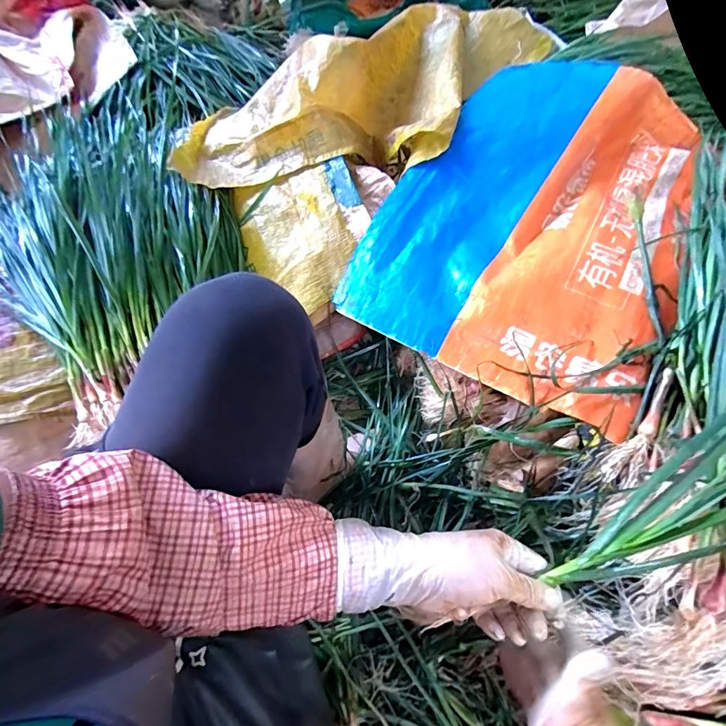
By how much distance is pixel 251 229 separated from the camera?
0.686 meters

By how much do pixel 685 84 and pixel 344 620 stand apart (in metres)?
1.055

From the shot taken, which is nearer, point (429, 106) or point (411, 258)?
point (411, 258)

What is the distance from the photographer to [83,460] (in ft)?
0.844

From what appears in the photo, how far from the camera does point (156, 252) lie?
62.8 centimetres

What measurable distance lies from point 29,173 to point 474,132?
29.49 inches

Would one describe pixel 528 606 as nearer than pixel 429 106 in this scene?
Yes

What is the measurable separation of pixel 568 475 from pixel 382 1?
1400mm

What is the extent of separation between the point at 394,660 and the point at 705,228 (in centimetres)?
66.5

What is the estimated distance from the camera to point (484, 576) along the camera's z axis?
0.298 m

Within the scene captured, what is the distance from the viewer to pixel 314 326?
65.9 centimetres

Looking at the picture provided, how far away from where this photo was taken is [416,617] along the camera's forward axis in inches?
14.19

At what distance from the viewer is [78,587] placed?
0.215 metres

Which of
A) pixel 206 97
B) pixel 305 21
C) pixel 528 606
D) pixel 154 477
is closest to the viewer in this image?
pixel 154 477

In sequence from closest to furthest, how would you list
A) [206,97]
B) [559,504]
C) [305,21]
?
1. [559,504]
2. [206,97]
3. [305,21]

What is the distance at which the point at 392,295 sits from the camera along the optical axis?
1.841 ft

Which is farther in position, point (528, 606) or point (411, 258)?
point (411, 258)

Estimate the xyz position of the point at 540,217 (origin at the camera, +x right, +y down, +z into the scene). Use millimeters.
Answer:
(261, -214, 583)

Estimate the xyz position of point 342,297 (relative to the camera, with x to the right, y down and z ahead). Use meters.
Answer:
(-0.031, -0.098, 0.595)

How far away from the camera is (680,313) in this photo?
48.0 cm

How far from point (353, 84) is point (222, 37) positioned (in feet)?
1.793

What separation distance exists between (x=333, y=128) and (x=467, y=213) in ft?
0.854

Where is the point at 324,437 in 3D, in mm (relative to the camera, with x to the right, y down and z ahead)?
(-47, 92, 490)
